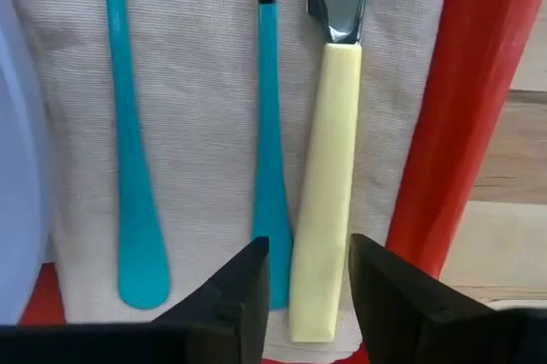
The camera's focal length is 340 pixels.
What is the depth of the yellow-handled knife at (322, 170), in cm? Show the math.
Real size ~ 1.5 cm
Endpoints: (305, 169), (352, 172)
Apparent size = sqrt((352 - 305)**2 + (172 - 169)**2) = 47 px
Depth = focal length * real size / apparent size = 340 * 1.5 / 47 = 10.9 cm
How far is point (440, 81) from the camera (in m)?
0.094
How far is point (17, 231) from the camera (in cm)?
12.0
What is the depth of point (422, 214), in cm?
11.2
